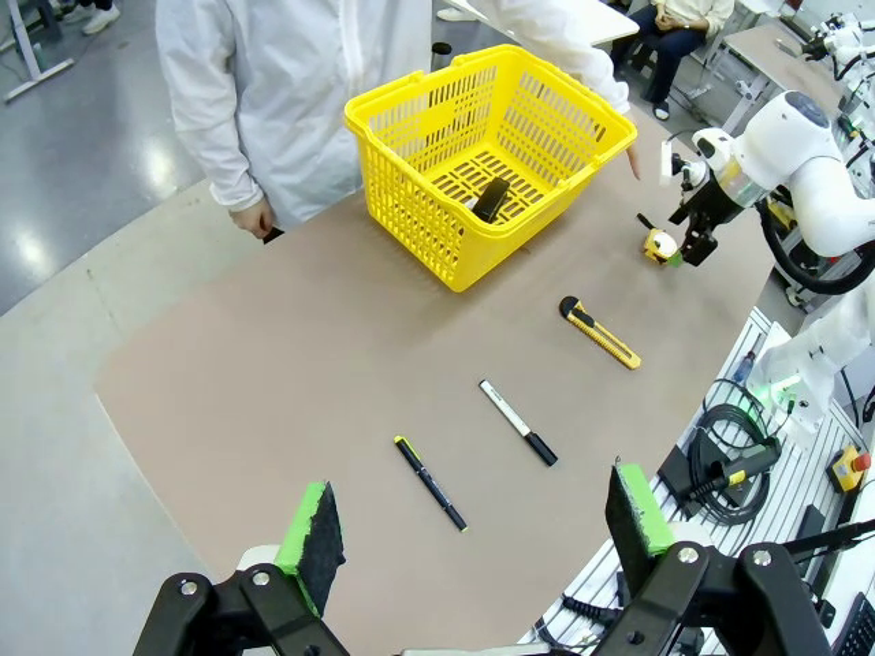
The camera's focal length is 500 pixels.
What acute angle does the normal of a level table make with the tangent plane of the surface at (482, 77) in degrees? around 6 deg
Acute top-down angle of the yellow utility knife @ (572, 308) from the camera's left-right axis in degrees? around 43 deg
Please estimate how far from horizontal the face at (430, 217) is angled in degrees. around 82 deg
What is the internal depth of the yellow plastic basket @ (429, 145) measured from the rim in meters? around 0.183 m
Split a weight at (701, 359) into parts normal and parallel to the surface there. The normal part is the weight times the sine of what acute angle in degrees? around 90 deg
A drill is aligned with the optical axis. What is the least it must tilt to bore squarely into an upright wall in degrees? around 60 deg
